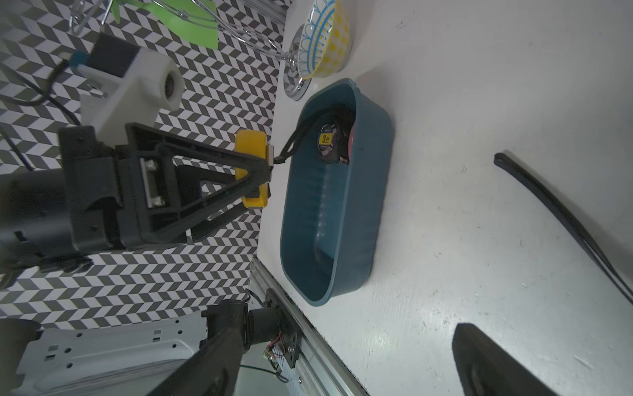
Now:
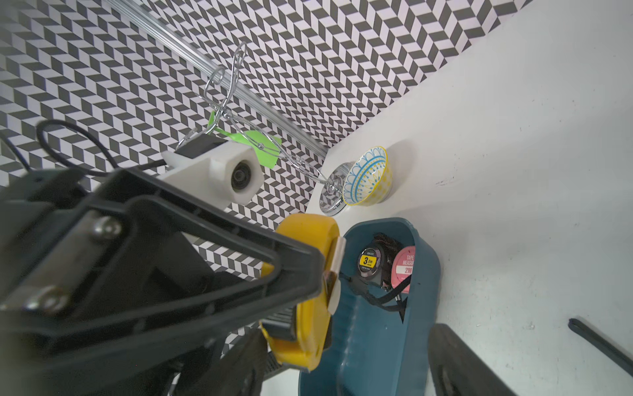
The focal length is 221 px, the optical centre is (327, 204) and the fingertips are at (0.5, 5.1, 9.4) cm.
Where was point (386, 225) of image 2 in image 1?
[334, 91]
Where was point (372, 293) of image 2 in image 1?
[335, 171]
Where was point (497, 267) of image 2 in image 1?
[442, 116]
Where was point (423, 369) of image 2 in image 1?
[374, 224]
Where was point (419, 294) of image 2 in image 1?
[362, 160]
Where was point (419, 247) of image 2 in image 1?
[360, 107]
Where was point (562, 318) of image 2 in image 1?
[490, 155]
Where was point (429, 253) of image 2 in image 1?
[376, 113]
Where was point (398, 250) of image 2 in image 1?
[353, 120]
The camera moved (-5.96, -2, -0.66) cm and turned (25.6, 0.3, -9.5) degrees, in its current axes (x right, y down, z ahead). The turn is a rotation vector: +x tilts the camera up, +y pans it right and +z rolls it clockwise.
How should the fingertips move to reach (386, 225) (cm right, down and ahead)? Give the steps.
Same point in image 1: (334, 91)
Lens distortion: small
Without the rotation = (334, 91) rotated by (-25.6, -0.3, 9.5) degrees = (341, 200)
Parallax in x = 341 - 386 = -45 px
Pixels from centre = 341 - 327 = 14 px
Depth = (focal length * move right - pixels from centre * move ahead) / parallax = (221 * (-5.96) - 14 * (-0.66)) / (-45) = (-1317.16 - (-9.24)) / (-45) = -1307.92 / (-45) = 29.1 cm
Right of the camera ≈ 7.8 cm
Down from the camera ≈ 2.6 cm
From the fingertips = (right, down, depth) - fingertips = (7.8, 2.6, 29.1) - (0.5, 5.1, 9.4) = (7.3, -2.5, 19.7) cm
Between the fingers? no
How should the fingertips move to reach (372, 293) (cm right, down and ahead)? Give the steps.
Same point in image 1: (335, 171)
Lens distortion: small
Without the rotation = (335, 171) rotated by (-25.6, -0.3, 9.5) degrees = (331, 273)
Parallax in x = 331 - 372 = -41 px
Pixels from centre = 331 - 327 = 4 px
Depth = (focal length * move right - pixels from centre * move ahead) / parallax = (221 * (-5.96) - 4 * (-0.66)) / (-41) = (-1317.16 - (-2.64)) / (-41) = -1314.52 / (-41) = 32.1 cm
Right of the camera ≈ 6.4 cm
Down from the camera ≈ 12.0 cm
From the fingertips = (right, down, depth) - fingertips = (6.4, 12.0, 32.1) - (0.5, 5.1, 9.4) = (5.9, 6.9, 22.7) cm
Between the fingers? no
